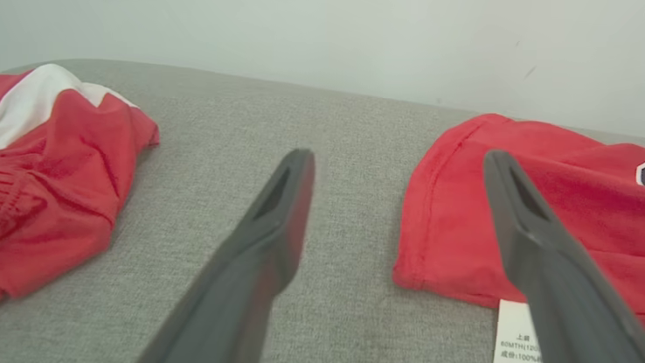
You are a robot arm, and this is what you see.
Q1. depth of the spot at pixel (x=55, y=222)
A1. About 20.9 centimetres.

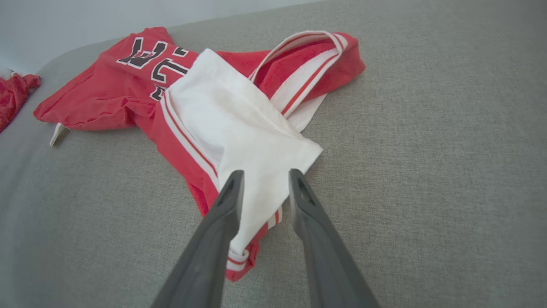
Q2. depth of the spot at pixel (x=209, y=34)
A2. About 32.7 centimetres.

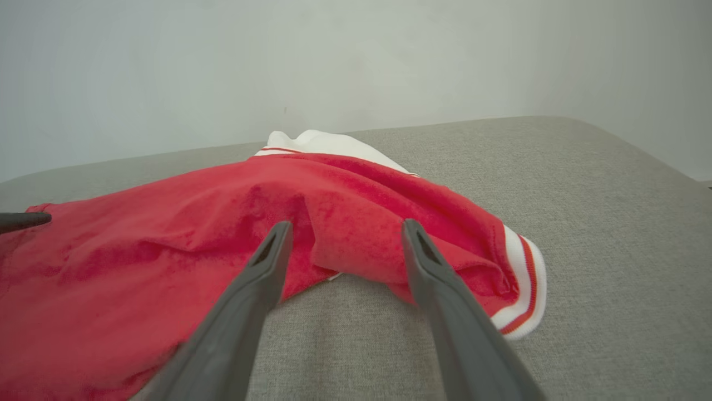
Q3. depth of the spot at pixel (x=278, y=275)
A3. About 9.2 centimetres.

